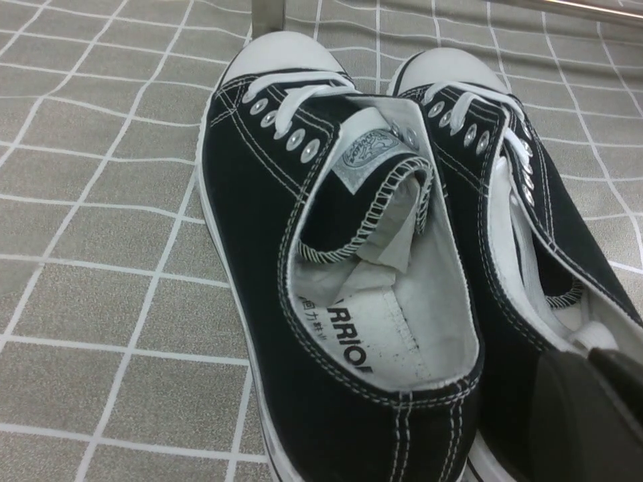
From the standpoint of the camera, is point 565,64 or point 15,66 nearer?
point 15,66

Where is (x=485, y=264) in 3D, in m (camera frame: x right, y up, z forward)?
(0.055, -0.008, 0.199)

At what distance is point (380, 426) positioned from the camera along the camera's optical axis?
0.496 ft

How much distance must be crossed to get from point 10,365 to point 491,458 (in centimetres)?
17.4

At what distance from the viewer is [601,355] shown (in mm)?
110

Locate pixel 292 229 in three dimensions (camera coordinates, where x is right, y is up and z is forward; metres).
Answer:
(-0.010, 0.004, 0.199)

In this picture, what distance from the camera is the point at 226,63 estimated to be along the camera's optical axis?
396 mm

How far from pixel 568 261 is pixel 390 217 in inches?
2.73

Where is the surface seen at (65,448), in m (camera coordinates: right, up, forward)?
(-0.086, -0.070, 0.207)

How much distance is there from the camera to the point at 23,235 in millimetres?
274

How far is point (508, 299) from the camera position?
0.189 meters

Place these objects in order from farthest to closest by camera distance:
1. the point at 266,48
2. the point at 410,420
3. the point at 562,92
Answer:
the point at 562,92 > the point at 266,48 > the point at 410,420

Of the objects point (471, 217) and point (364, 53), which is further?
point (364, 53)

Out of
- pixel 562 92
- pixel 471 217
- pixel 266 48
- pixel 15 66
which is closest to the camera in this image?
pixel 471 217

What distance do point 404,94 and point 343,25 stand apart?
17.2cm

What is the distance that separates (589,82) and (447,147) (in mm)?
248

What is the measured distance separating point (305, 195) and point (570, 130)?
24.9cm

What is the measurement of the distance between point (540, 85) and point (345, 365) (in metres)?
0.338

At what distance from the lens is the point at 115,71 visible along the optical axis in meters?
0.375

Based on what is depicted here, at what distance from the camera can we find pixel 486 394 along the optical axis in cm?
19.2

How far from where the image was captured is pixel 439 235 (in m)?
0.212

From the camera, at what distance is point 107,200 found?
0.967ft

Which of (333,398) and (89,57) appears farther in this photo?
(89,57)
